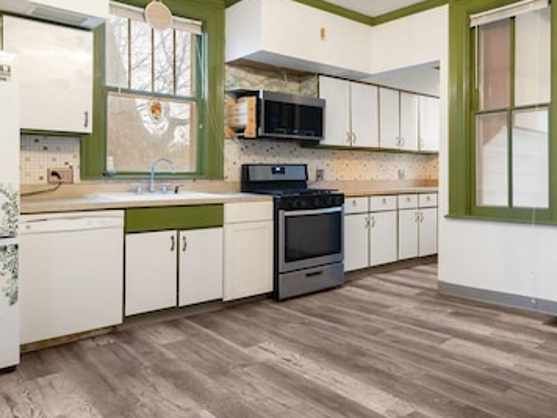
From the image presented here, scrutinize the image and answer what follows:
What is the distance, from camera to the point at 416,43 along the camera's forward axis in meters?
4.16

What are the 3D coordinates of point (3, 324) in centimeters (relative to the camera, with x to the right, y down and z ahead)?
(-140, 59, 271)

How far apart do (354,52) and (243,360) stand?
309cm

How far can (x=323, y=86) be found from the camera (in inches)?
183

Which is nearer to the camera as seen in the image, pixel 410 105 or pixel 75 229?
pixel 75 229

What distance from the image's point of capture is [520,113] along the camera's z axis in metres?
3.44

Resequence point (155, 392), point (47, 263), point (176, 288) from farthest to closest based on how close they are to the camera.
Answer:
point (176, 288), point (47, 263), point (155, 392)

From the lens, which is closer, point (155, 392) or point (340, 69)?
point (155, 392)

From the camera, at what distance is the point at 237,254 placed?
150 inches

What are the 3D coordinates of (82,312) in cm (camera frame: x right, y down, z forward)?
(-119, 63, 315)

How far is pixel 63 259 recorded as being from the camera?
3.06 meters

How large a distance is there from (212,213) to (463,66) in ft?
8.01

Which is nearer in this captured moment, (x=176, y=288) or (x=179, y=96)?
(x=176, y=288)

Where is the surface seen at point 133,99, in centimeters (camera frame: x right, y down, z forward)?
(-116, -91, 398)

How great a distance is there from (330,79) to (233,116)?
45.1 inches

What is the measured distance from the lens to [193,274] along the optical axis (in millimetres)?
3615

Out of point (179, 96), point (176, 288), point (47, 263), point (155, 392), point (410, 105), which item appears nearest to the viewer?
point (155, 392)

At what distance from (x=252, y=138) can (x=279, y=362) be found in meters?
2.28

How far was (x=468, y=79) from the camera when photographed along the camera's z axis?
12.3ft

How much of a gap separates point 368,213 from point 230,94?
1.80m

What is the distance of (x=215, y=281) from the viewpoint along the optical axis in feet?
12.2

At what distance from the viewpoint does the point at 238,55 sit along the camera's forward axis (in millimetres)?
4141

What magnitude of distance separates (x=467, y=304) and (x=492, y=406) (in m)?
1.69
